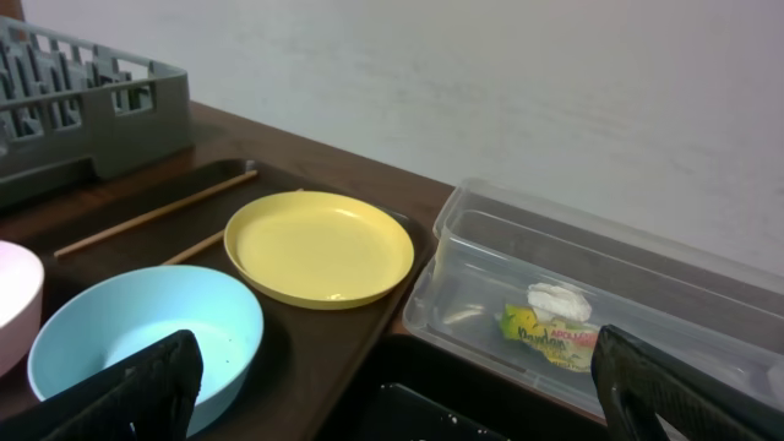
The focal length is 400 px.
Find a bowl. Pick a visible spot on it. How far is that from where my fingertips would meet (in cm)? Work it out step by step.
Where the fingertips would meet: at (387, 364), depth ~ 9.5 cm
Bowl: at (20, 262), depth ~ 26.1 cm
Ahead = object depth - fingertip depth = 26.1 - 9.5 = 16.6 cm
Right of the fingertips ~ -24.4 cm
Down from the fingertips ~ -0.6 cm
Straight-line distance = sqrt(ahead**2 + right**2 + down**2) = sqrt(16.6**2 + (-24.4)**2 + (-0.6)**2) = 29.5 cm
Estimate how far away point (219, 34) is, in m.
0.656
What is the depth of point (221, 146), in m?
0.586
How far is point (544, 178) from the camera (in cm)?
56.5
